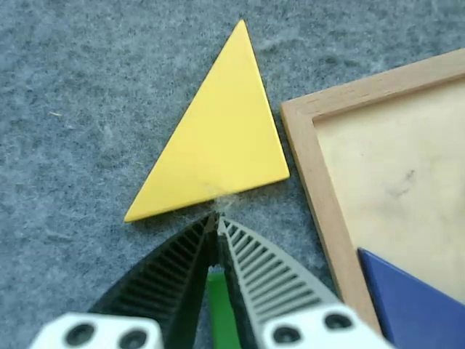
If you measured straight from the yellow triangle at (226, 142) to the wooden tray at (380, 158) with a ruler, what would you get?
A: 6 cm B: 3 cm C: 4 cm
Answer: A
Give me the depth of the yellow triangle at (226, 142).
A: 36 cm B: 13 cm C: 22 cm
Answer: B
